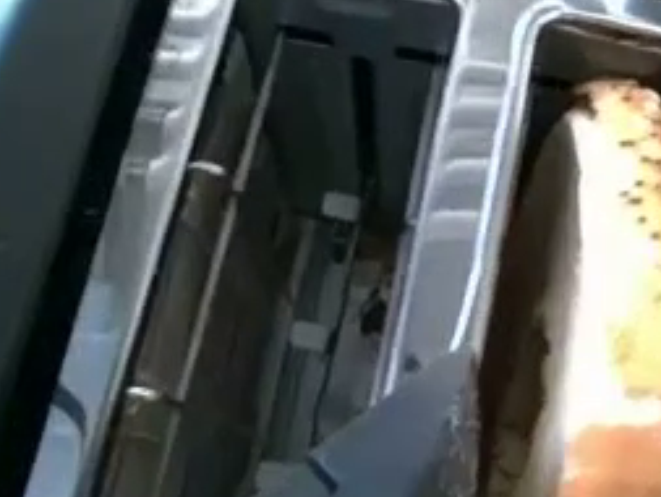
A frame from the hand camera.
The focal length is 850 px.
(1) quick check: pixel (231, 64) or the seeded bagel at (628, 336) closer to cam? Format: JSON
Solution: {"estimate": "seeded bagel at (628, 336)"}
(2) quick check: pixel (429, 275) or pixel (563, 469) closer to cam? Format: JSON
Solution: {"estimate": "pixel (563, 469)"}
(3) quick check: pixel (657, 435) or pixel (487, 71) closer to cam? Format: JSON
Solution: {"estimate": "pixel (657, 435)"}
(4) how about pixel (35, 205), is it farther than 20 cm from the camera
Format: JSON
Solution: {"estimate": false}
